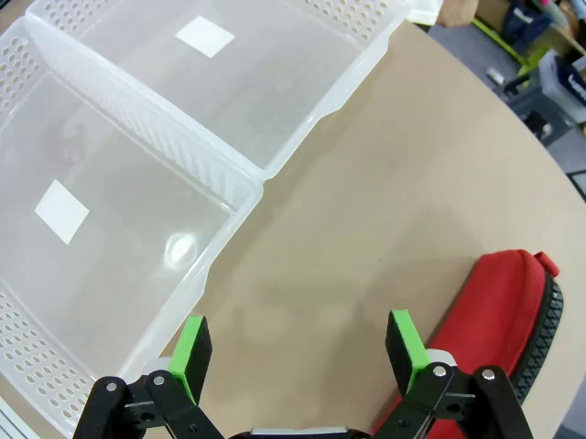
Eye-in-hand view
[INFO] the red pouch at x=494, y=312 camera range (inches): 8.6
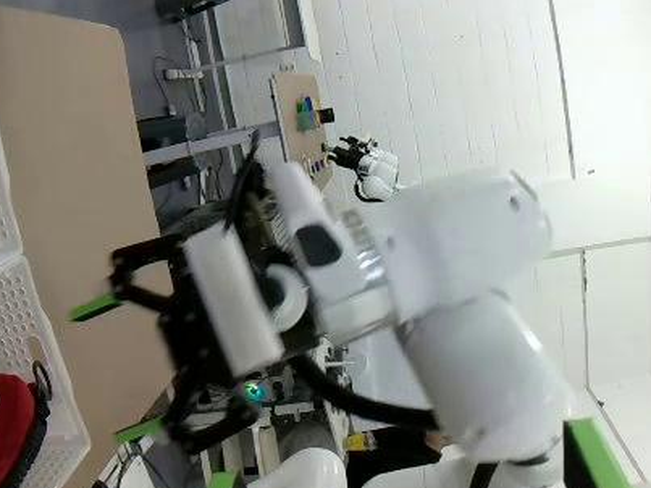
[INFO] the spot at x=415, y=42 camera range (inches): 155.6
